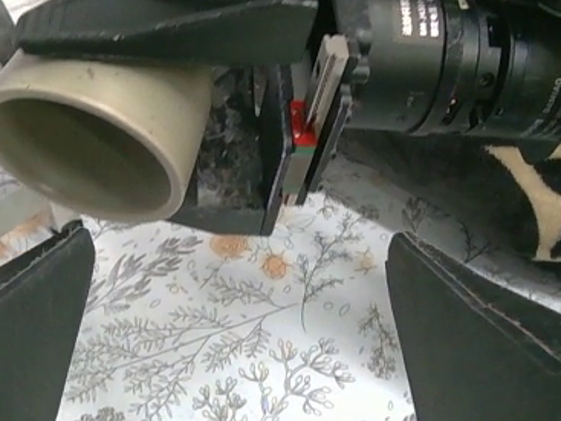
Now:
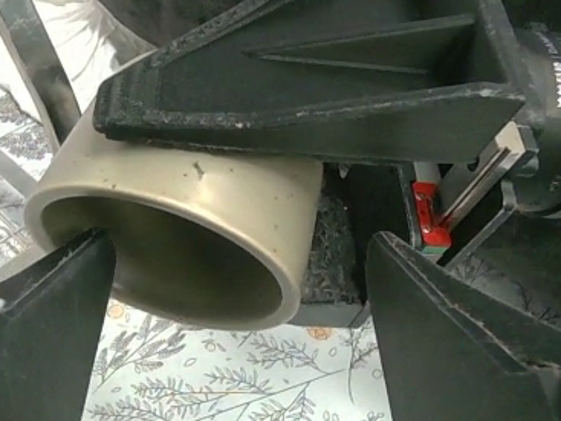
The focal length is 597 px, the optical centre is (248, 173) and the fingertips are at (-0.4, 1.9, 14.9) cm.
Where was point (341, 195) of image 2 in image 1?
[254, 127]
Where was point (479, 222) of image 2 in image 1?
[331, 123]
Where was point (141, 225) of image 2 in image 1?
[54, 124]
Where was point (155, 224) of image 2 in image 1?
[63, 121]
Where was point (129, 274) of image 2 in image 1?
[55, 176]
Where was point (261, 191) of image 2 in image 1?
[141, 90]
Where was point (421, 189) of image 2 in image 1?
[296, 106]
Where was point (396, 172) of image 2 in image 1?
[279, 95]
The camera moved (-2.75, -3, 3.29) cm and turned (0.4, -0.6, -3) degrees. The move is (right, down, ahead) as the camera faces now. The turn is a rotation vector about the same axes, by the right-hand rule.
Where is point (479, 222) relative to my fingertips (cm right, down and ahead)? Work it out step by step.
Match in image 1: (331, 123)
Lens distortion: small
Without the rotation = (331, 123) rotated by (-0.4, 0.6, 3) degrees = (340, 132)
Shift in x = 340 − 479 = -139 px
Pixels from centre = 340 − 248 = 92 px
Depth = (focal length × move right − pixels from centre × move ahead) / shift = (597 × (-2.75) − 92 × 3.29) / (-139) = (-1641.75 − 302.68) / (-139) = -1944.43 / (-139) = 14.0 cm
Right of the camera = (x − centre x) × depth / focal length = (479 − 248) × 14.0 / 597 = 5.4 cm
Down from the camera = (y − centre y) × depth / focal length = (222 − 173) × 14.0 / 597 = 1.1 cm
From the fingertips = (right, down, depth) − fingertips = (5.4, 1.1, 14.0) − (-0.4, 1.9, 14.9) = (5.8, -0.8, -0.9) cm
Would closing now pinch that exact spot? no
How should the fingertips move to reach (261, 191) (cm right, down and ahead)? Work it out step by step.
Match in image 1: (141, 90)
Lens distortion: small
Without the rotation = (141, 90) rotated by (-0.4, 0.6, 3) degrees = (152, 89)
Shift in x = 152 − 261 = -109 px
Pixels from centre = 152 − 248 = -96 px
Depth = (focal length × move right − pixels from centre × move ahead) / shift = (597 × (-2.75) − (-96) × 3.29) / (-109) = (-1641.75 − (-315.84)) / (-109) = -1325.91 / (-109) = 12.2 cm
Right of the camera = (x − centre x) × depth / focal length = (261 − 248) × 12.2 / 597 = 0.3 cm
Down from the camera = (y − centre y) × depth / focal length = (191 − 173) × 12.2 / 597 = 0.4 cm
From the fingertips = (right, down, depth) − fingertips = (0.3, 0.4, 12.2) − (-0.4, 1.9, 14.9) = (0.7, -1.5, -2.7) cm
Would closing now pinch that exact spot? no
